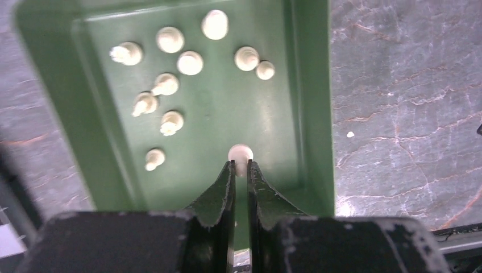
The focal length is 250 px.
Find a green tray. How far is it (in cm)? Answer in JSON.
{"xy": [270, 115], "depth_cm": 23.2}
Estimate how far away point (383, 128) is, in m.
0.257
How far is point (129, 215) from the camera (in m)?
0.034
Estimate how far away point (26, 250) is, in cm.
22.3
